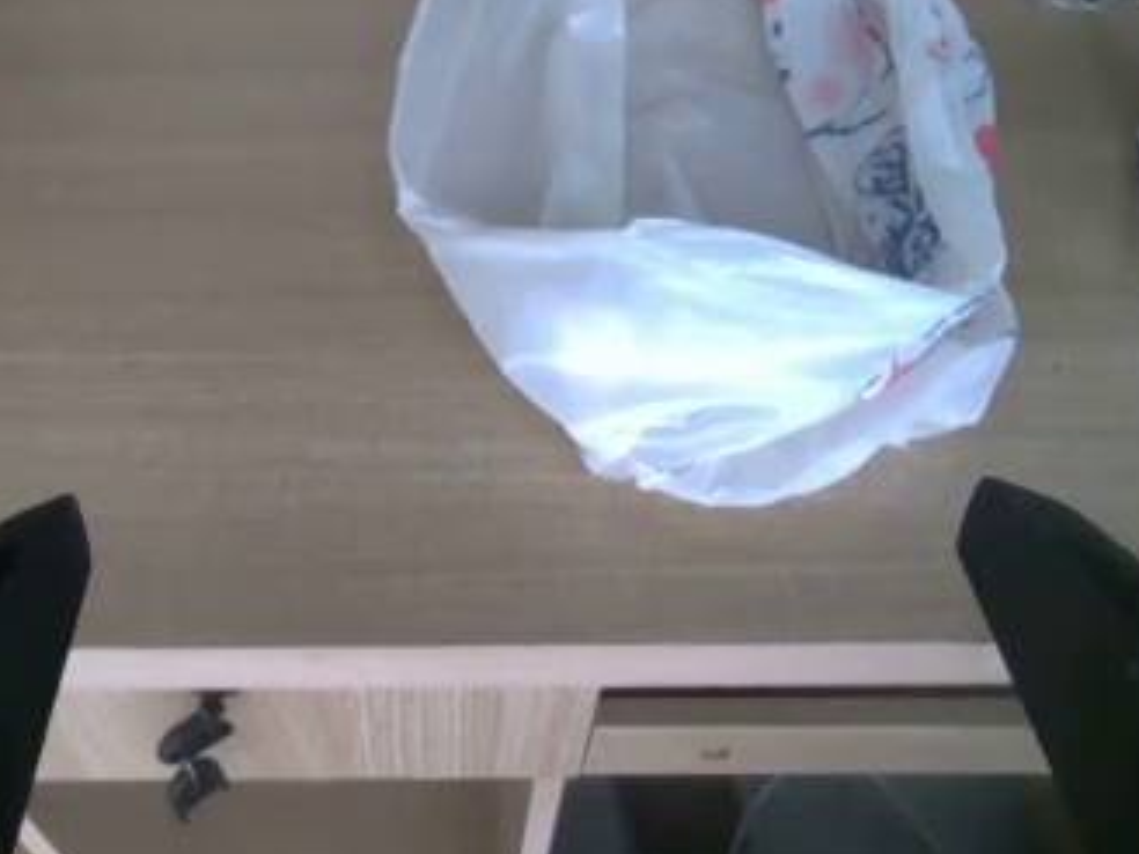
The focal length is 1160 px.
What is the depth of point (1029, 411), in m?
0.420
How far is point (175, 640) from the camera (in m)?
0.371
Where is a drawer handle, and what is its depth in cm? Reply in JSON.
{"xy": [199, 730], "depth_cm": 40.4}
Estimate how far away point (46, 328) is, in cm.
44.5
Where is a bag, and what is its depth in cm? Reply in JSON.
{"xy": [696, 140], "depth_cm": 49.3}
